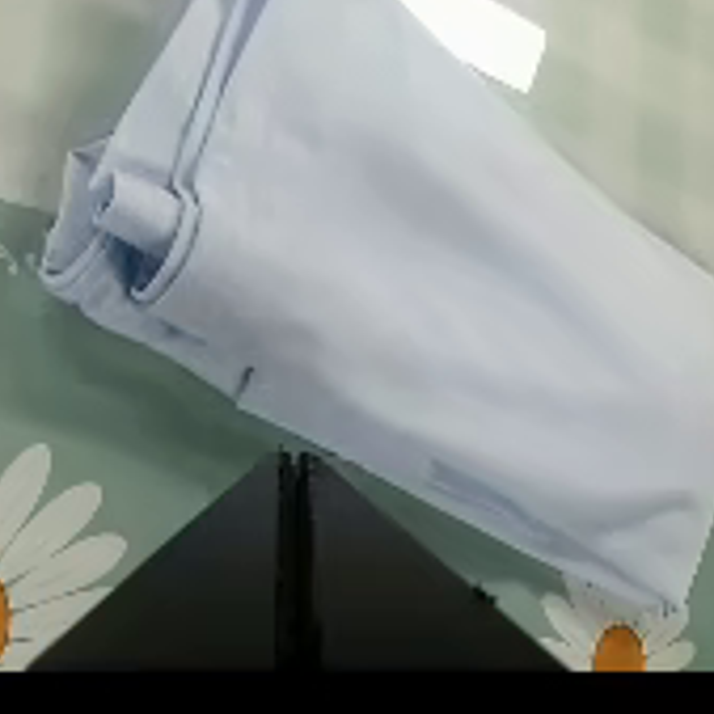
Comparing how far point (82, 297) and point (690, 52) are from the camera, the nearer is point (82, 297).
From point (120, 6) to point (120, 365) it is 0.128 m.
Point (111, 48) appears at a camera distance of 0.350 m.
